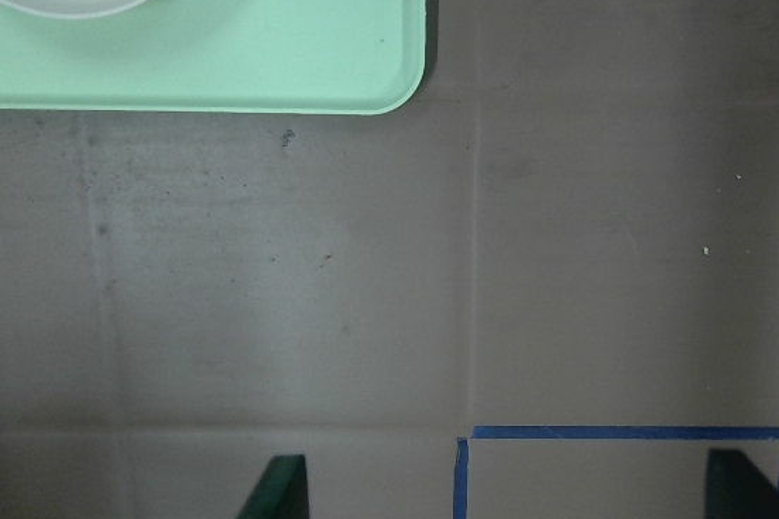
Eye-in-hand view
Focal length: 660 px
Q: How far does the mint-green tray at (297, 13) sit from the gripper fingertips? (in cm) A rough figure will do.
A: 32 cm
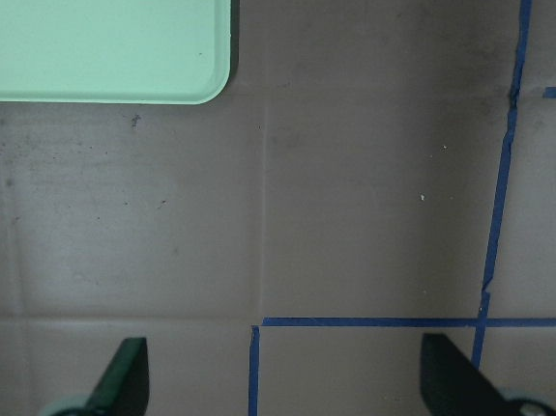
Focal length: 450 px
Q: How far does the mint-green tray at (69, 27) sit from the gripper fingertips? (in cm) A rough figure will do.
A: 35 cm
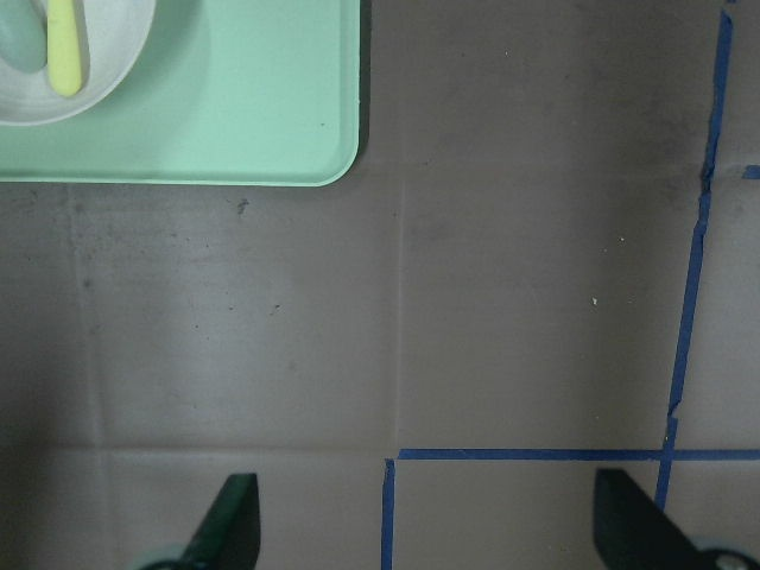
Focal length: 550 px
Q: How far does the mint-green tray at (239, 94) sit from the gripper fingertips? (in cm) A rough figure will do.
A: 33 cm
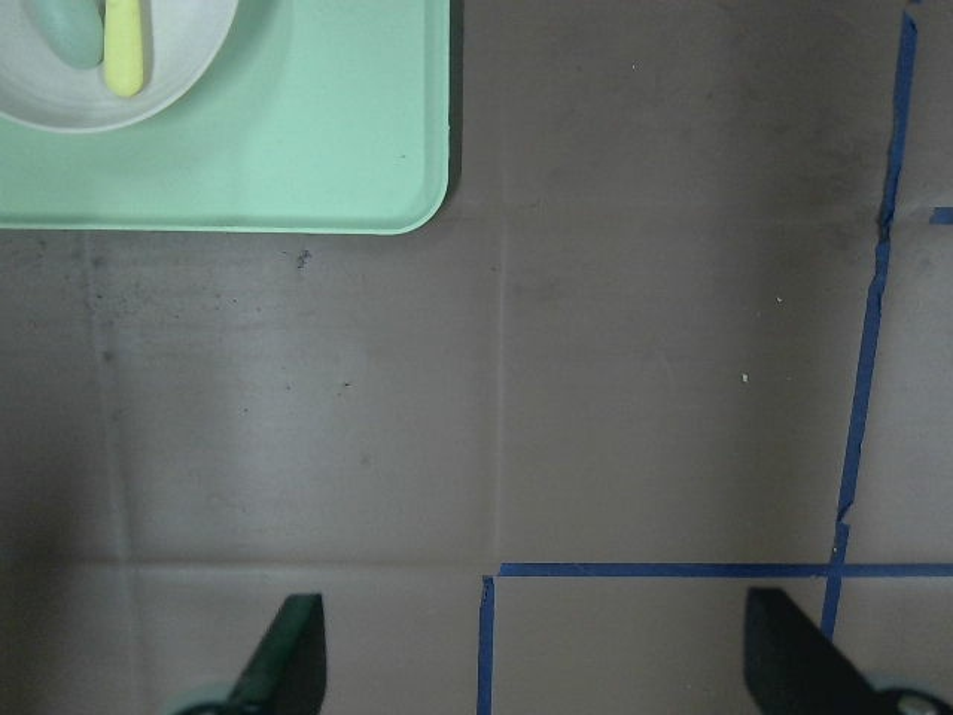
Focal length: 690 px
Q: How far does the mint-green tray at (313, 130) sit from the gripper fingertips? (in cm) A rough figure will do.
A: 32 cm
